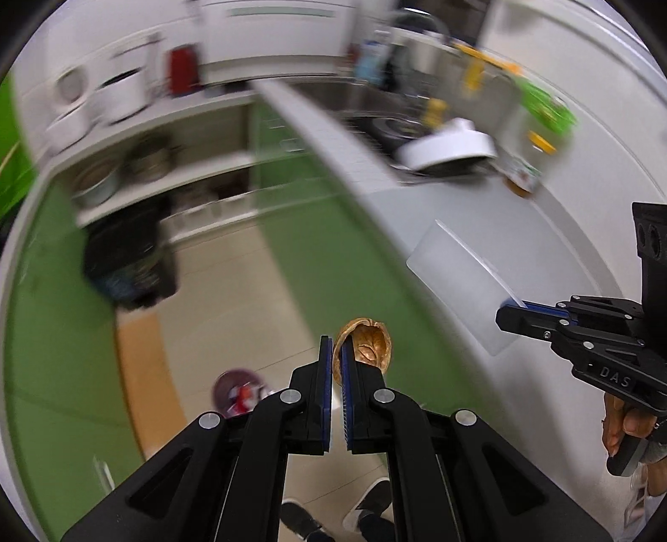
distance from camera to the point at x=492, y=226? 43.3 centimeters
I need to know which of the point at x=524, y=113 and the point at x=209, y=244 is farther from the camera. the point at x=209, y=244
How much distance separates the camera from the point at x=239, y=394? 88.3 centimeters
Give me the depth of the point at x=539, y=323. 12.5 centimeters
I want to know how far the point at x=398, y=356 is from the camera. 46.7 centimeters
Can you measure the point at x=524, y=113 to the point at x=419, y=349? 70.6 centimeters
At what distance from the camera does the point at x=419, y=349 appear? 39.2 centimeters
